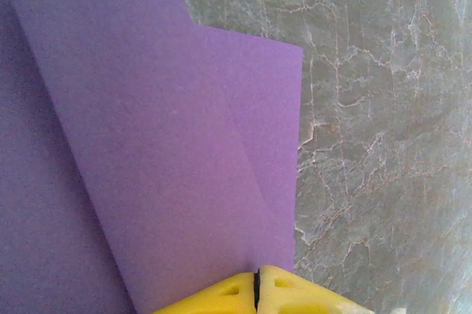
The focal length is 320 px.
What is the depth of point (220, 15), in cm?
7.4
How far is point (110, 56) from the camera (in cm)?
5.8
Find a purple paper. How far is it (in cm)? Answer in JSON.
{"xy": [137, 88], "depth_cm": 6.3}
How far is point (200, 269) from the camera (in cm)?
8.0
